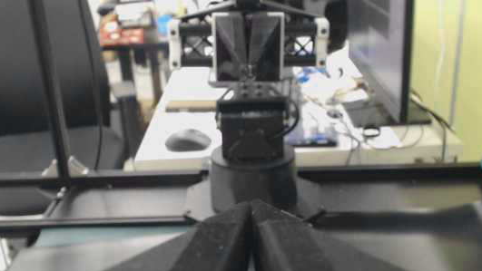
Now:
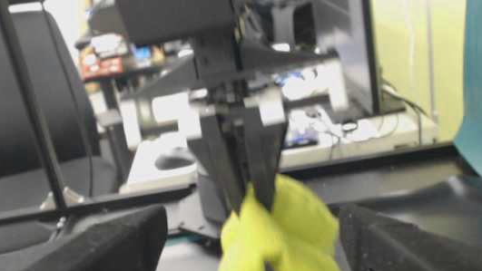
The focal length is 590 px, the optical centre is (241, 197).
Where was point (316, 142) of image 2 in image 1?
[335, 144]
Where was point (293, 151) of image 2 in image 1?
[311, 150]
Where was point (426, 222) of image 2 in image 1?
[445, 246]
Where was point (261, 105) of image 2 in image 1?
moved
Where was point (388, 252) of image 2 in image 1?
on the gripper
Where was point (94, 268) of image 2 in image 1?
on the gripper
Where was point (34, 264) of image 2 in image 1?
on the gripper
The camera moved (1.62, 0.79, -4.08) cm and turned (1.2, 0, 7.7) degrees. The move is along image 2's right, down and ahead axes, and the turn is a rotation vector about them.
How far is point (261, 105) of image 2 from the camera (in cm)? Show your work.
In image 1: it moved, so can't triangulate
Depth by eye: about 33.9 cm
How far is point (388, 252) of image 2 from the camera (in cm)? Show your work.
In image 1: it moves with the camera, so can't triangulate
Depth by eye: about 11.5 cm
